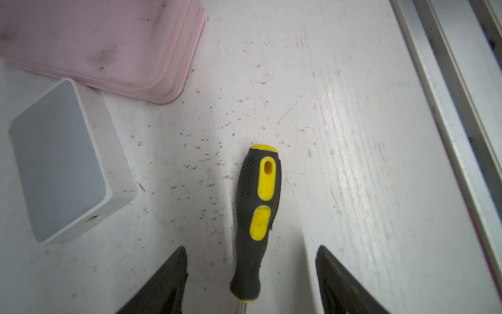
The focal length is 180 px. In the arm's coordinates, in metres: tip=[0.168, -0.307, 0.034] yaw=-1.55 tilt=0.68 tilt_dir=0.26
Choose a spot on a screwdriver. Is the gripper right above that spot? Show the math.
Screwdriver: at (257, 206)
Going straight down, the gripper lands at: (251, 250)
Offset right in the image ≈ 0.004 m
Offset up in the image ≈ 0.023 m
Image right, in the arm's axes = (cos(yaw), sin(yaw)) = (cos(-1.55), sin(-1.55)) = (0.021, -1.000)
Image up, in the arm's axes = (-sin(yaw), cos(yaw)) = (1.000, 0.021)
Move = offset right · image right + offset up · image up = 0.004 · (0.021, -1.000) + 0.023 · (1.000, 0.021) = (0.023, -0.004) m
Goal = tip + move = (0.168, -0.307) + (0.023, -0.004) = (0.191, -0.311) m
Distance to move = √(0.023² + (-0.004)²) = 0.023 m
Lined up (within 0.02 m)? 0.023 ≥ 0.02, so no
